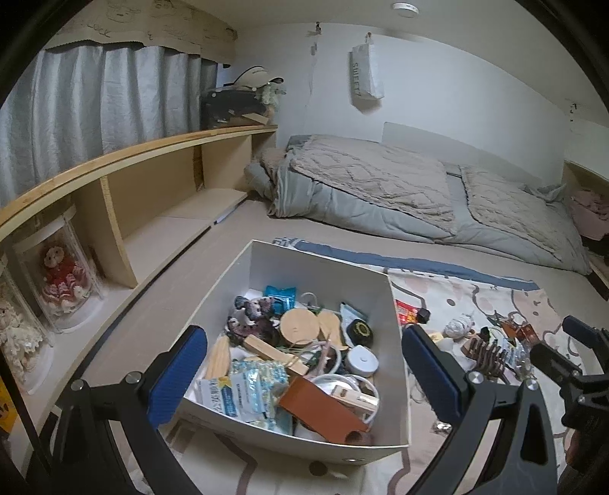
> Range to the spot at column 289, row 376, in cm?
28.6
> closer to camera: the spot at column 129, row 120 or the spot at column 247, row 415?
spot at column 247, row 415
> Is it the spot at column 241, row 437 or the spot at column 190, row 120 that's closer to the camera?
spot at column 241, row 437
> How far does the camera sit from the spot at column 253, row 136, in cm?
114.9
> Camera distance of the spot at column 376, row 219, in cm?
79.5
